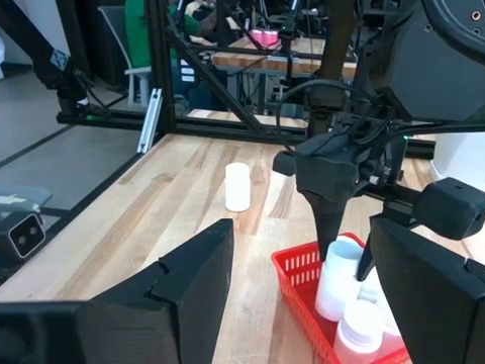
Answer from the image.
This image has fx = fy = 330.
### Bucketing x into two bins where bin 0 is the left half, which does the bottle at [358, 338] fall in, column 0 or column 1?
column 1

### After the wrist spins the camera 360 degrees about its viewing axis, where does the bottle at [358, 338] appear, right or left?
right

